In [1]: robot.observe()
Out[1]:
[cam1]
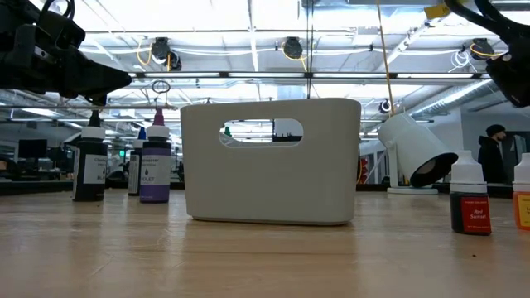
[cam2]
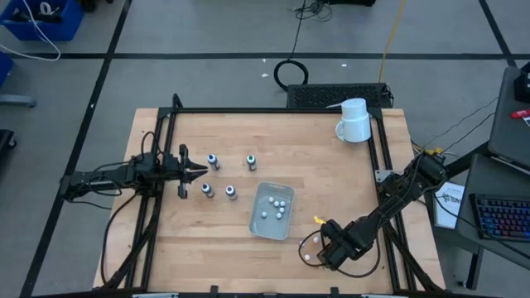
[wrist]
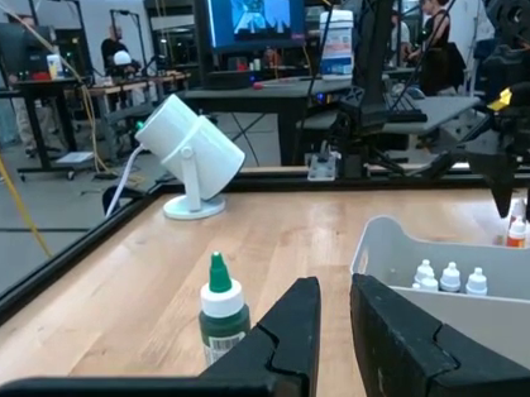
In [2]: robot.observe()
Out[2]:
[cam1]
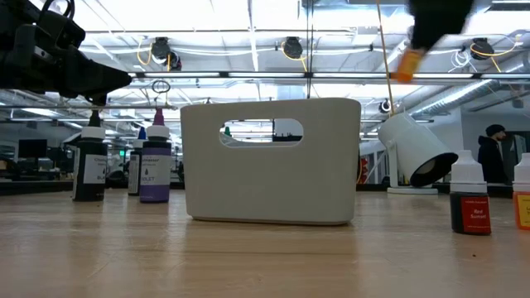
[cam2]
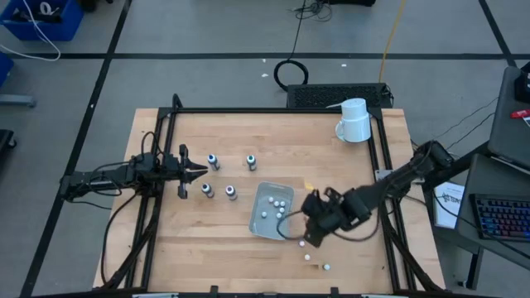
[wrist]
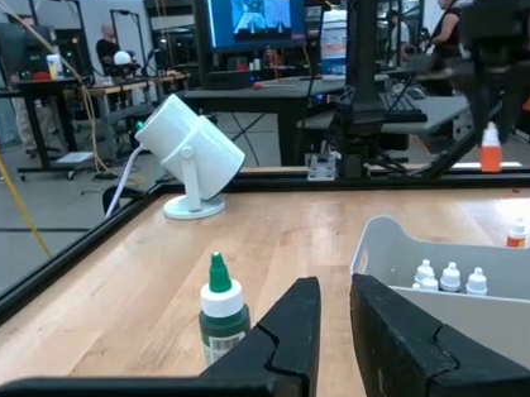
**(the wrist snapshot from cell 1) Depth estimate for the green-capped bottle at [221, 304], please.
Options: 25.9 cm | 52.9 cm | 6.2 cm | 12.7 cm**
25.9 cm

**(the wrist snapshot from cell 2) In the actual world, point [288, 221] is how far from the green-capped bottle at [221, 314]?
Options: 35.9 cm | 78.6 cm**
35.9 cm

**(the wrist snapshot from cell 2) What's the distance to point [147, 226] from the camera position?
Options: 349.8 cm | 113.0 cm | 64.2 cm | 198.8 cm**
64.2 cm

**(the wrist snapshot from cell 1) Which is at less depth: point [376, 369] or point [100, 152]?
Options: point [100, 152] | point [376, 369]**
point [376, 369]

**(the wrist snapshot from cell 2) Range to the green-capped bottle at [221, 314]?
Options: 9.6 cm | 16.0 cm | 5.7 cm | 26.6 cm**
26.6 cm

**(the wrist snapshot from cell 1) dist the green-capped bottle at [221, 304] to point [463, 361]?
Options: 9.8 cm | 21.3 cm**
21.3 cm

